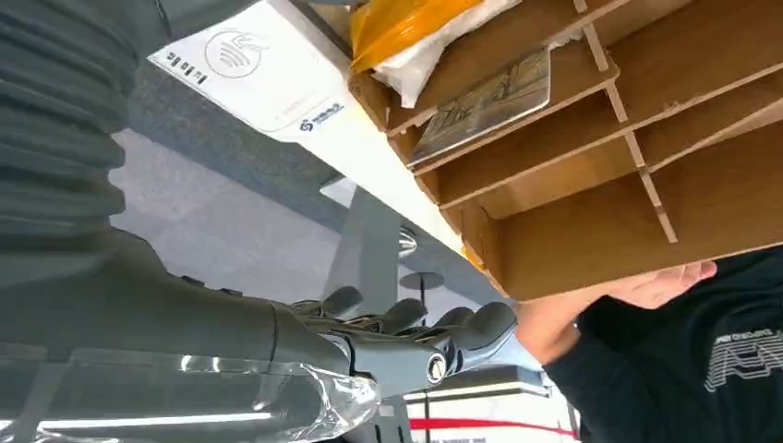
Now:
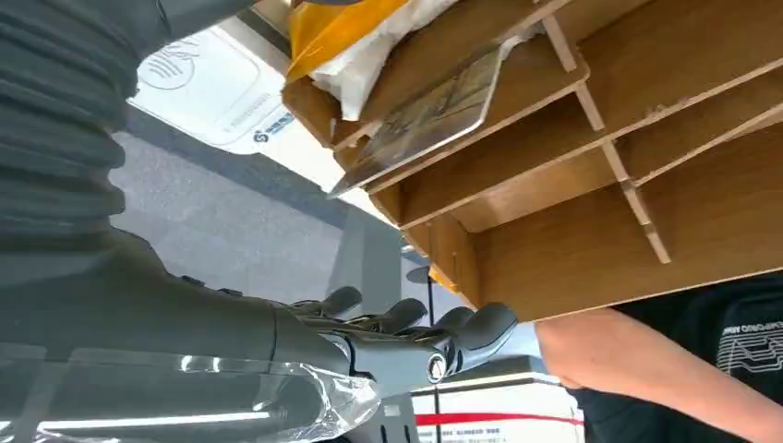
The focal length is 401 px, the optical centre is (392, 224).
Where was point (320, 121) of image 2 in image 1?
[378, 108]
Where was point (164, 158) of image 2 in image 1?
[166, 155]
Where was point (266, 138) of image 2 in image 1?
[310, 127]
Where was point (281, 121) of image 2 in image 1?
[328, 111]
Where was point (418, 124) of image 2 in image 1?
[480, 107]
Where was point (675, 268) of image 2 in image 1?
[680, 247]
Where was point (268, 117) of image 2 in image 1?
[316, 108]
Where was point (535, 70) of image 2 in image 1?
[572, 69]
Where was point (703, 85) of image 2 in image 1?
[711, 85]
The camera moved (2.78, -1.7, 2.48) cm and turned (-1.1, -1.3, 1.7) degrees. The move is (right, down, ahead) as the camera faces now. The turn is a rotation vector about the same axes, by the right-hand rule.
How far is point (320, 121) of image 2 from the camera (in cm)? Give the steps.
Match in image 1: (378, 108)
Lens distortion: small
Corrected for the turn = (378, 108) rotated by (1.1, 1.3, -1.7) degrees = (383, 100)
Disparity in x = 383 − 320 = 63 px
Pixels from centre = 383 − 392 = -9 px
Depth = (focal length × move right − pixels from centre × move ahead) ÷ disparity = (401 × 2.78 − (-9) × 2.48) ÷ 63 = (1114.78 − (-22.32)) ÷ 63 = 1137.1 ÷ 63 = 18.0 cm
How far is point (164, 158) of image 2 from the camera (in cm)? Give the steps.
Match in image 1: (166, 155)
Lens distortion: small
Corrected for the turn = (166, 155) rotated by (1.1, 1.3, -1.7) degrees = (175, 155)
Disparity in x = 175 − 164 = 11 px
Pixels from centre = 175 − 392 = -217 px
Depth = (focal length × move right − pixels from centre × move ahead) ÷ disparity = (401 × 2.78 − (-217) × 2.48) ÷ 11 = (1114.78 − (-538.16)) ÷ 11 = 1652.94 ÷ 11 = 150.3 cm
